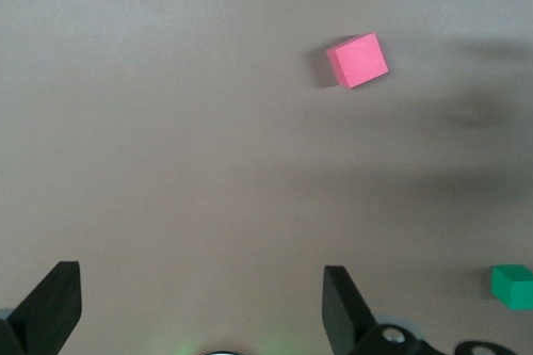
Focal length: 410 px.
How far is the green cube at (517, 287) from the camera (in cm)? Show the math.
Physical size ≈ 7.1 cm
Edge pixels: (517, 264), (517, 309)
Size in pixels = 309 - 264 = 45 px
Depth = focal length · physical size / size in pixels = 410 · 7.1 / 45 = 64.7 cm
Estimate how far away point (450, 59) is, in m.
0.628
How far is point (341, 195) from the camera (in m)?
0.673
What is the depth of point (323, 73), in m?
0.637
